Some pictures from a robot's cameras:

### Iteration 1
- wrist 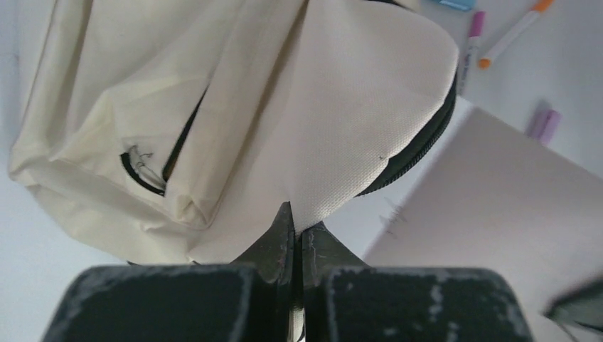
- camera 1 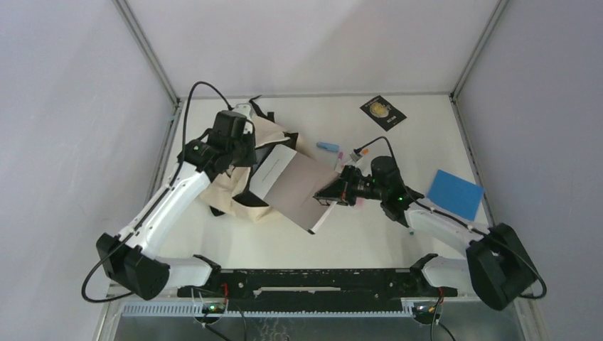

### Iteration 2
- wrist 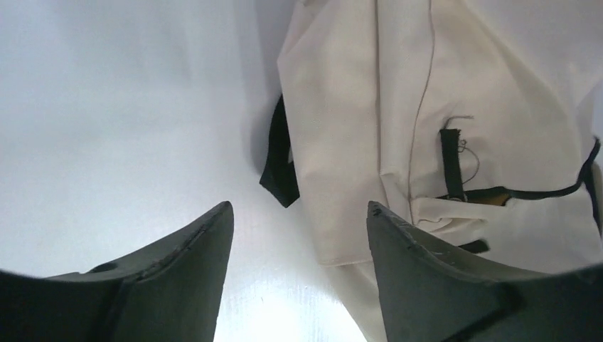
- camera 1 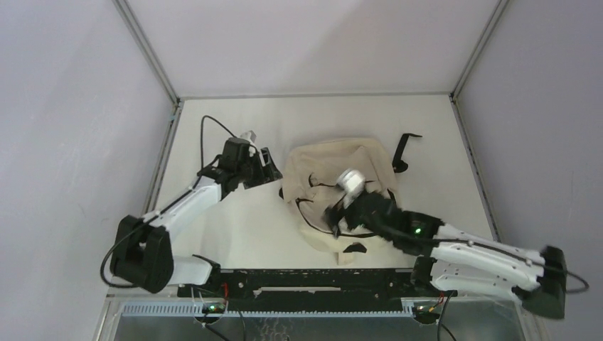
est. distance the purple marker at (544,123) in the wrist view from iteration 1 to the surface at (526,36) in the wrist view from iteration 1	11 cm
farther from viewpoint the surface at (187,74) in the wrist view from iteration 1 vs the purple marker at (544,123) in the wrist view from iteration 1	the purple marker at (544,123) in the wrist view from iteration 1
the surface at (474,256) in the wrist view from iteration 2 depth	8 cm
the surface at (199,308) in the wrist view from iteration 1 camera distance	3 cm
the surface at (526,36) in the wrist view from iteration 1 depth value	38 cm
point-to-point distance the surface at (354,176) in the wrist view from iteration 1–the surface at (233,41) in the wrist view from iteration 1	23 cm
